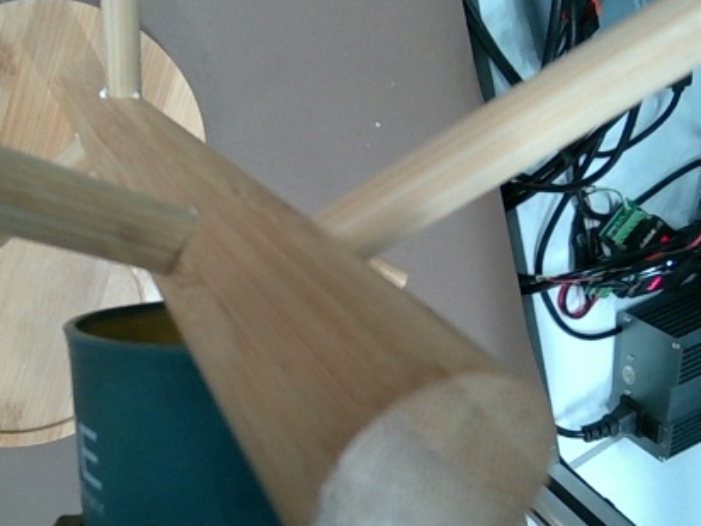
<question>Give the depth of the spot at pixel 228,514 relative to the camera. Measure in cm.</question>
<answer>About 9.8 cm.</answer>
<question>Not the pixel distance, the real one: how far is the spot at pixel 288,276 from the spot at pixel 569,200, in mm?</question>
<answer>My estimate is 411 mm.</answer>
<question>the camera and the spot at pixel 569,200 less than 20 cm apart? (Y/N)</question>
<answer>N</answer>
